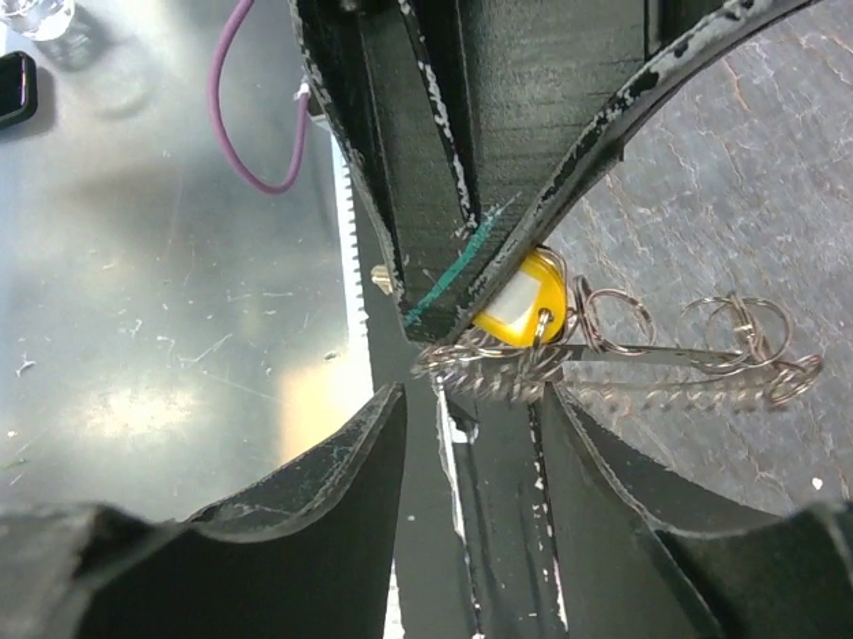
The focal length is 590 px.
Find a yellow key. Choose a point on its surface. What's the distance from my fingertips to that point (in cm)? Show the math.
Where the fingertips would meet: at (473, 398), depth ~ 14.9 cm
Yellow key: at (533, 292), depth ~ 12.8 cm
Ahead = object depth - fingertip depth = 12.8 - 14.9 = -2.1 cm
Right of the fingertips ~ 1.3 cm
Down from the fingertips ~ -2.6 cm
Straight-line distance = sqrt(ahead**2 + right**2 + down**2) = sqrt((-2.1)**2 + 1.3**2 + (-2.6)**2) = 3.6 cm
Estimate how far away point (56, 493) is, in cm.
46.3
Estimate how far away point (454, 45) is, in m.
0.10
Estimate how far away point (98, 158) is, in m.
0.55
